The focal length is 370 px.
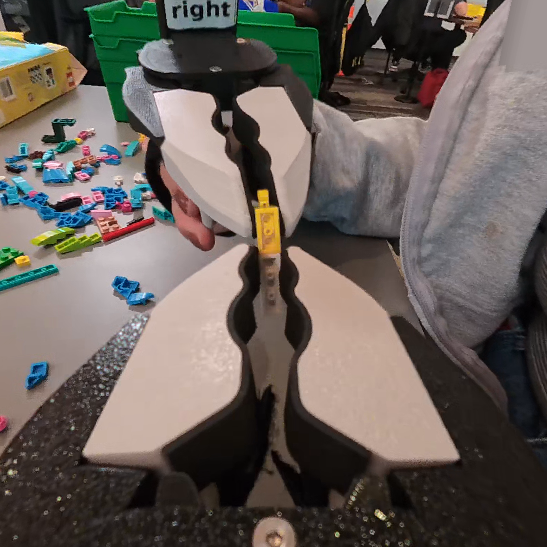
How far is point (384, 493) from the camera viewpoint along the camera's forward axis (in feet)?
0.189

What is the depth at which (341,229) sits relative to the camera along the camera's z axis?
33.4 centimetres

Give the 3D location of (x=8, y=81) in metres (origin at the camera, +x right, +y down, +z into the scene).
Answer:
(-0.340, -0.246, 0.482)

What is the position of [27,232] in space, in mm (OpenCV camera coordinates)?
(-197, -32, 299)

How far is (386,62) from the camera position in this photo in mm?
4874

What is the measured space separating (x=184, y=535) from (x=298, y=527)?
0.015 m

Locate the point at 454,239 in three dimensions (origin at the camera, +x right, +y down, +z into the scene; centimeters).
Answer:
(12.1, -2.2, 25.1)

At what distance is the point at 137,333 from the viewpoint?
0.089 metres

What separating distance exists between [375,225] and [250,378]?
270mm

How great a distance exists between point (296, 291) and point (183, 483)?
0.189 ft

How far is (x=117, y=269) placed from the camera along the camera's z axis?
272 mm

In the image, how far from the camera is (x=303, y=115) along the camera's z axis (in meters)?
0.172

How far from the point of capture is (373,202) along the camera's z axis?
31.4 cm

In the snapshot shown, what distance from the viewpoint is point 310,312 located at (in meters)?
0.096

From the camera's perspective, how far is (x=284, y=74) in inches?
7.87
